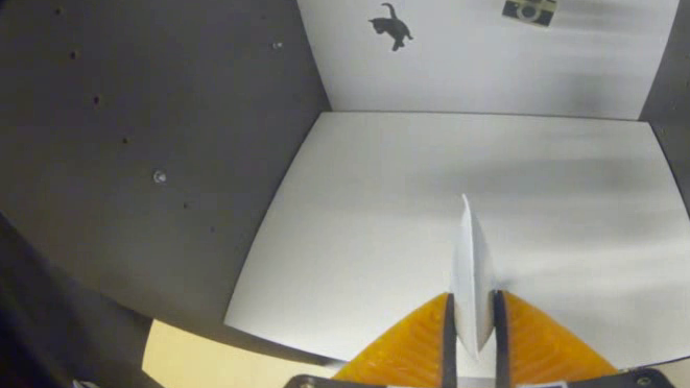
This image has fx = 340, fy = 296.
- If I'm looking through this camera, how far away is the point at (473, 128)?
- 26.8 centimetres
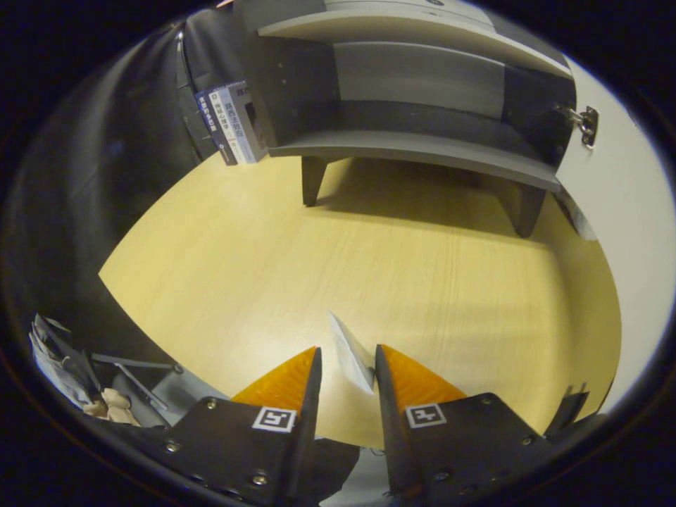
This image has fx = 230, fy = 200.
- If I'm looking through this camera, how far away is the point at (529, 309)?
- 19.0 centimetres
